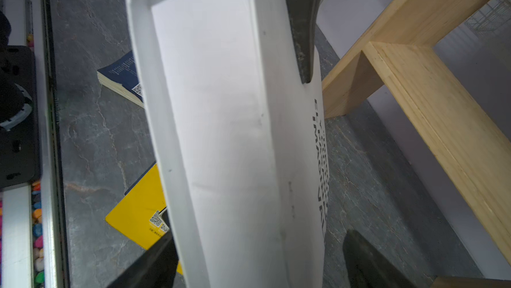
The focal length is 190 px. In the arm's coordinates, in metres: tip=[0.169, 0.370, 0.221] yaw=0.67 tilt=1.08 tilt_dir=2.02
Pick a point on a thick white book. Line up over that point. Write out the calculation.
Thick white book: at (235, 116)
Spot straight below the gripper: (199, 256)
Offset right in the picture ≈ -0.029 m (measured in the arm's xy plane; from this camera angle, the point appears right of the landing spot)
Offset up in the picture ≈ 0.027 m
Picture right, in the arm's axes = (cos(yaw), sin(yaw)) = (cos(0.67), sin(0.67)) = (0.784, 0.621)
Picture up, in the arm's axes = (-sin(yaw), cos(yaw)) = (-0.621, 0.784)
Move = offset right · picture right + offset up · picture up = -0.029 · (0.784, 0.621) + 0.027 · (-0.621, 0.784) = (-0.040, 0.003) m
Goal = tip + move = (0.169, 0.370) + (-0.040, 0.003) = (0.129, 0.373) m
Distance to move = √((-0.040)² + 0.003²) = 0.040 m
Lined up before moving (within 0.02 m)? 0.040 ≥ 0.02, so no
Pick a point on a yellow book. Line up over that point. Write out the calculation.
Yellow book: at (134, 217)
Spot straight below the gripper: (199, 256)
Offset right in the picture ≈ -0.085 m
Offset up in the picture ≈ 0.035 m
Picture right, in the arm's axes = (cos(yaw), sin(yaw)) = (cos(0.67), sin(0.67)) = (0.784, 0.621)
Picture up, in the arm's axes = (-sin(yaw), cos(yaw)) = (-0.621, 0.784)
Move = offset right · picture right + offset up · picture up = -0.085 · (0.784, 0.621) + 0.035 · (-0.621, 0.784) = (-0.088, -0.025) m
Goal = tip + move = (0.169, 0.370) + (-0.088, -0.025) = (0.081, 0.345) m
Distance to move = √((-0.088)² + (-0.025)²) = 0.091 m
Lined up before moving (within 0.02 m)? 0.091 ≥ 0.02, so no
